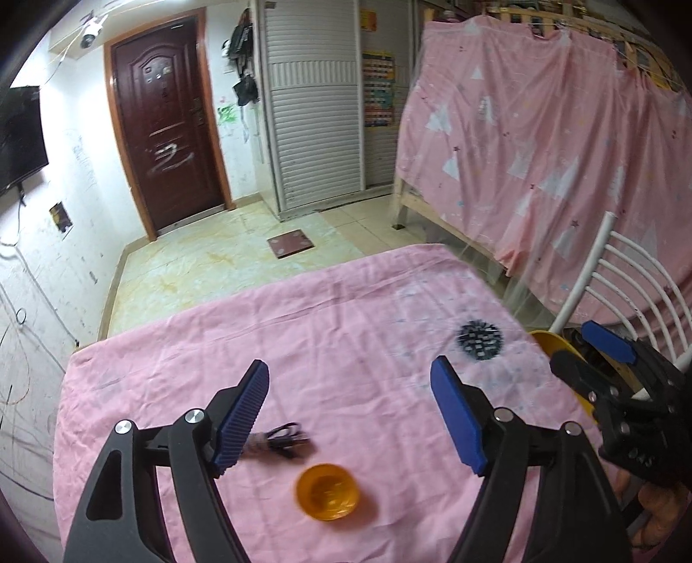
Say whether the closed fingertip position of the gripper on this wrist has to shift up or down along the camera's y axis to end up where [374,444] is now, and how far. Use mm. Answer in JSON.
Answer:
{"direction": "down", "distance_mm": 79}

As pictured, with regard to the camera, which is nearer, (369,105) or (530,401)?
(530,401)

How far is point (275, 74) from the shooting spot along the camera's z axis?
125.6 centimetres

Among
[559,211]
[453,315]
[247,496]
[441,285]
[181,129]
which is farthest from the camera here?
[181,129]

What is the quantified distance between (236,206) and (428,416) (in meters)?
2.57

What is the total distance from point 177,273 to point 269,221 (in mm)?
850

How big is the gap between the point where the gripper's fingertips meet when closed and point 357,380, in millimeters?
100

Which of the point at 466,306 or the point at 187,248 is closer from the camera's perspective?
the point at 466,306

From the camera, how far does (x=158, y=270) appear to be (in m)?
1.64

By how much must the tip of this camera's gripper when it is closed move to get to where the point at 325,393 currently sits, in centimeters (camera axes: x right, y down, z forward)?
(-1.8, 4.8, 8.3)

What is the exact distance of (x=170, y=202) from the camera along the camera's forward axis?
195.6cm

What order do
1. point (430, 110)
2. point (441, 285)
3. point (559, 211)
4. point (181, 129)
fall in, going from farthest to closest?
1. point (181, 129)
2. point (430, 110)
3. point (559, 211)
4. point (441, 285)

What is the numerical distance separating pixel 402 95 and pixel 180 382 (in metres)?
2.49

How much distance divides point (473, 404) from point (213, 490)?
0.08m

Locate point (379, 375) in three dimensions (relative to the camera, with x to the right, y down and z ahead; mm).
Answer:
(28, 70, 225)

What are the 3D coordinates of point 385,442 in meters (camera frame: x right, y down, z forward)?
(0.029, 0.113, 0.181)

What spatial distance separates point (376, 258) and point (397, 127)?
2.24 metres

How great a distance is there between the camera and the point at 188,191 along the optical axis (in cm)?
200.6

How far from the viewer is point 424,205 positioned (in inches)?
60.68

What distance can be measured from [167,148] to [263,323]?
2433 millimetres

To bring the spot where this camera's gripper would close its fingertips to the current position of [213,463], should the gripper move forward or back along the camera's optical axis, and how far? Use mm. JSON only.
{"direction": "back", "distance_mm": 73}

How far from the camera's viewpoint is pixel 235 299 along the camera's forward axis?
28.5 centimetres

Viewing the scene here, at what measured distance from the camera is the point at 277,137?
1574 millimetres

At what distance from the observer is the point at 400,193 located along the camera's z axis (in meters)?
1.67

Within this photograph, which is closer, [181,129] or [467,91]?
[467,91]

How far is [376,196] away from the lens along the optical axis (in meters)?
2.30

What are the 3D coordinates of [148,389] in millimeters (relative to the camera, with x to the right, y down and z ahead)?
(-204, 97, 204)
